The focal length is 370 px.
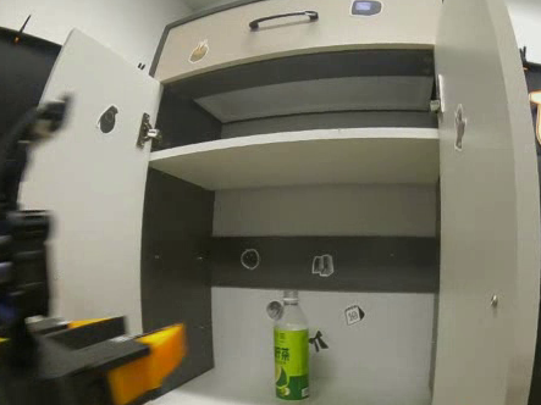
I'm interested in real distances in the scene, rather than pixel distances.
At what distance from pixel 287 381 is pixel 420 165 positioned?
1.657 feet

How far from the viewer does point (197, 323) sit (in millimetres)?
764

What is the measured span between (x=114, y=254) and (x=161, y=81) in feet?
1.229

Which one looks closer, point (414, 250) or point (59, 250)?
point (59, 250)

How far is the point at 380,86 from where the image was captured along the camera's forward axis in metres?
0.668

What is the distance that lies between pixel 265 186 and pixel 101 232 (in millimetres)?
398

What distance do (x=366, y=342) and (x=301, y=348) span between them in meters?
0.154

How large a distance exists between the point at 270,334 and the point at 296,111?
0.574 m

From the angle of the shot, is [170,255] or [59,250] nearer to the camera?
[59,250]

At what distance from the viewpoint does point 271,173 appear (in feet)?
2.321

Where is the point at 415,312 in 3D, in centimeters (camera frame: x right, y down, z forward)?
(28.9, 24.6, 66.9)

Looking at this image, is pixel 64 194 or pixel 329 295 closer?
pixel 64 194

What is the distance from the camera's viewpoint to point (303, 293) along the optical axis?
0.764 meters

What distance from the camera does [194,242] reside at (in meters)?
0.793

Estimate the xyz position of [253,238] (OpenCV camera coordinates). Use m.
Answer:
(-0.038, 0.090, 0.833)

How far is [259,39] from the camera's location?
0.584 metres

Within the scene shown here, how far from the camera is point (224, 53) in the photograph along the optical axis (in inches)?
23.89

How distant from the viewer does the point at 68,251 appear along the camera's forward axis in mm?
455

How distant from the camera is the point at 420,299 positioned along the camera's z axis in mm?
672

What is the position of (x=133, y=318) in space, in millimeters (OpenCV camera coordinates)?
(-243, 202, 569)

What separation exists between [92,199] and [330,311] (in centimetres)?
53.8
